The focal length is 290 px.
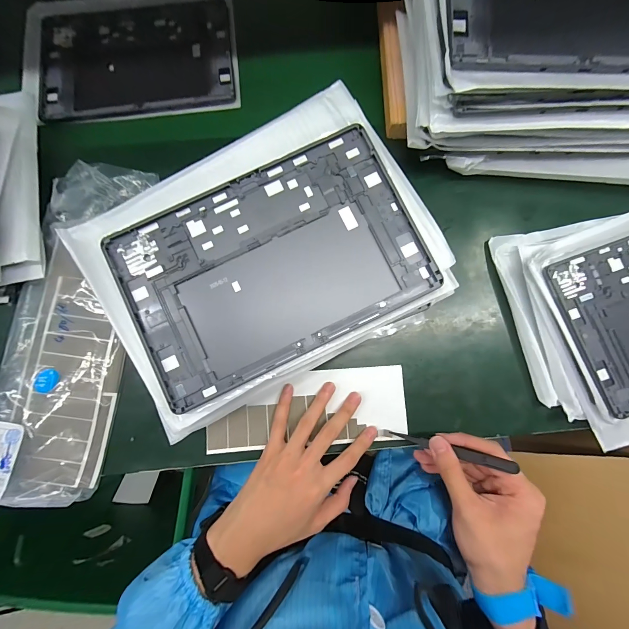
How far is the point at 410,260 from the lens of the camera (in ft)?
0.845

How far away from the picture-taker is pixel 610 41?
283 millimetres

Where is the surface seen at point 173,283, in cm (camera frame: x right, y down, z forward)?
(-12.4, -2.8, 26.1)

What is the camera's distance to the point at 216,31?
0.411m

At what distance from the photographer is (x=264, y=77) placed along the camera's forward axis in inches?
15.85

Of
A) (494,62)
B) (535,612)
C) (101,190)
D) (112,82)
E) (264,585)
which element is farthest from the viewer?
(112,82)

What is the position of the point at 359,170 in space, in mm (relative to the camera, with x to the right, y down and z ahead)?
(42, -132, 266)

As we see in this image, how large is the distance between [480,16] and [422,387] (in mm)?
364

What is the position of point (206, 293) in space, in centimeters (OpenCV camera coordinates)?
(-9.4, -1.9, 26.0)

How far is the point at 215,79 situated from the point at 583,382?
1.889 ft

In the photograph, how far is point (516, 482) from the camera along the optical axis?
0.240 meters

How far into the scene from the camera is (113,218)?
26.7cm

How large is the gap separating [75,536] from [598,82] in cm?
102.7

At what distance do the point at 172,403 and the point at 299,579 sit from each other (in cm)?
20.4

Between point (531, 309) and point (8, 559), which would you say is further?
point (8, 559)

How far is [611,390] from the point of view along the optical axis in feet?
0.959

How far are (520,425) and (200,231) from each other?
15.21 inches

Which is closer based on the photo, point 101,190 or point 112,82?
point 101,190

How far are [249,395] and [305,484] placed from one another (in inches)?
3.99

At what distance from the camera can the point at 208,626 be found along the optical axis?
26.7cm

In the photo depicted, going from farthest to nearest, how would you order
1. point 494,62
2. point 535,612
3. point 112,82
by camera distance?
point 112,82, point 494,62, point 535,612

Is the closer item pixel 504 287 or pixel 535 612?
pixel 535 612

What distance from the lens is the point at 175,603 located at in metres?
0.265
